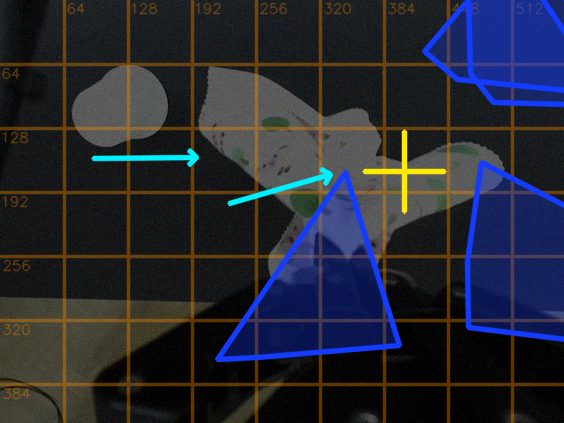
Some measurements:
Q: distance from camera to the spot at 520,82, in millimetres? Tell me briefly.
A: It's about 543 mm away.
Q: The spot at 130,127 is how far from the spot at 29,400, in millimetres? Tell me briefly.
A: Somewhere around 1784 mm.
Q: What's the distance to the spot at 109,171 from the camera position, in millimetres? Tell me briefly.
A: It's roughly 571 mm from the lens.
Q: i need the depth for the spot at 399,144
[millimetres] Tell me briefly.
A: 568 mm, roughly.
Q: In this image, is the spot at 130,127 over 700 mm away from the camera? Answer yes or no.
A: no
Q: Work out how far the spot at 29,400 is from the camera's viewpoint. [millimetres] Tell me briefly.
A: Roughly 1731 mm.
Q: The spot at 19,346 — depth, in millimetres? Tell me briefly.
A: Looks like 1630 mm.
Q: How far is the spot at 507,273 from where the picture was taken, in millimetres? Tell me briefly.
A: About 648 mm.
